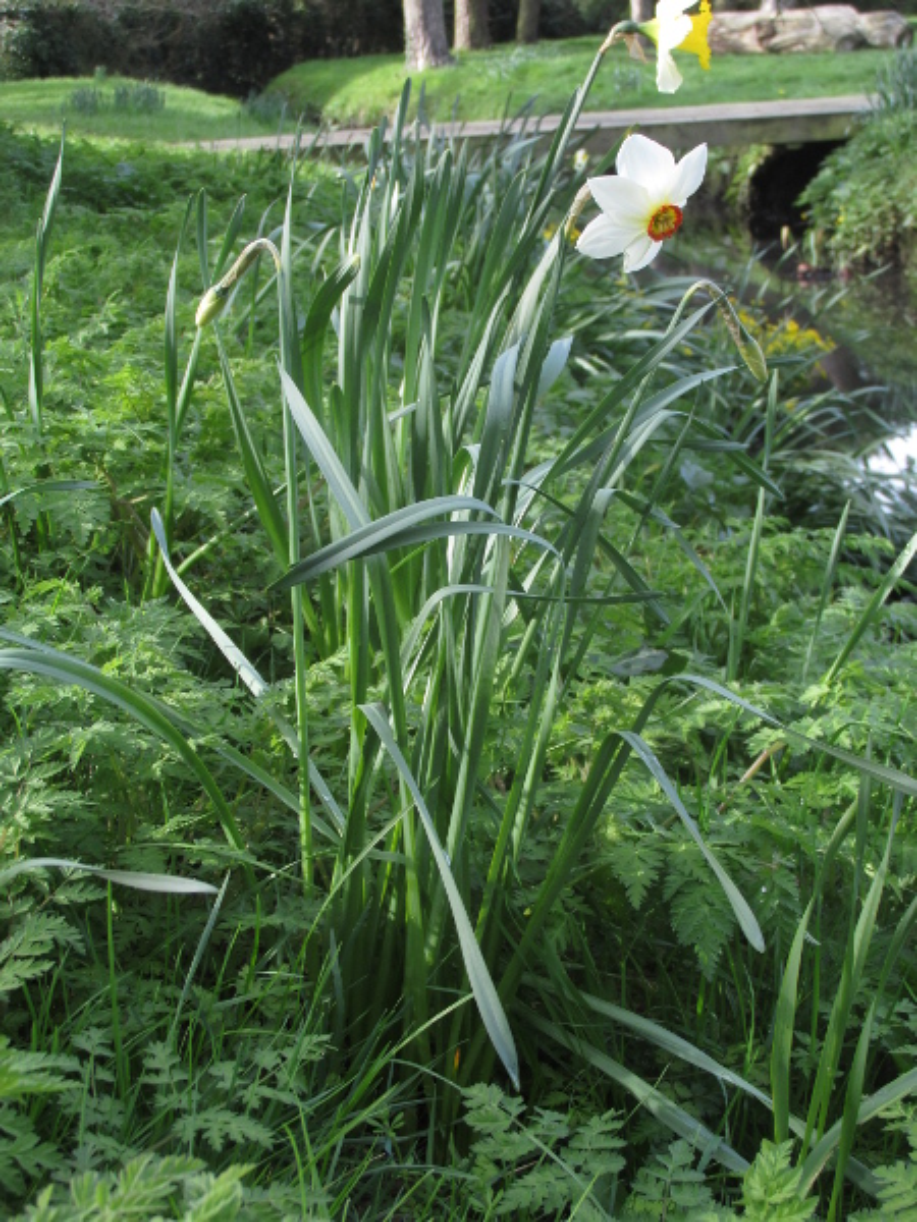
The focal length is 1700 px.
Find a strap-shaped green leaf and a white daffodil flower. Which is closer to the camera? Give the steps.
Strap-shaped green leaf: pixel (455, 905), depth ≈ 65.8 cm
White daffodil flower: pixel (640, 202), depth ≈ 78.4 cm
Depths: 65.8 < 78.4
Answer: strap-shaped green leaf
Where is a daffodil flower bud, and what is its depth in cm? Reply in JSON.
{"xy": [231, 280], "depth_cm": 79.2}
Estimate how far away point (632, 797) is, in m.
0.835
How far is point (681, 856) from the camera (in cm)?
78.9
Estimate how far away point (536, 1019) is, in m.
0.790
